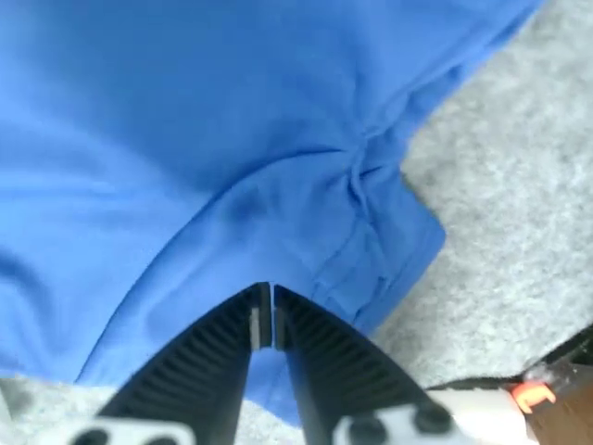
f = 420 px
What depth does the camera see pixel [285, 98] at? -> 13.0 centimeters
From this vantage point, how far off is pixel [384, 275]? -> 15.6 centimeters
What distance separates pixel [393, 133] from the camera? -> 13.8 centimeters
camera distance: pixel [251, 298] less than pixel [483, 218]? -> yes
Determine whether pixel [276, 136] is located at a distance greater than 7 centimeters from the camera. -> yes
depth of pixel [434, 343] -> 19.9 centimeters
